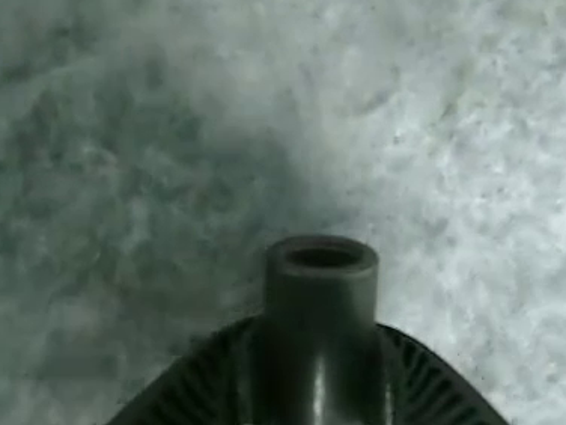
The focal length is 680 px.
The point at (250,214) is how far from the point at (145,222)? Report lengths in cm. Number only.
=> 1.9
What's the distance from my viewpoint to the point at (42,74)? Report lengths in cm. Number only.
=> 12.8
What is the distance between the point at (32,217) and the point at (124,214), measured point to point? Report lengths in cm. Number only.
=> 1.5
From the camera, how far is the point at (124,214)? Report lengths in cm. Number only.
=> 12.7
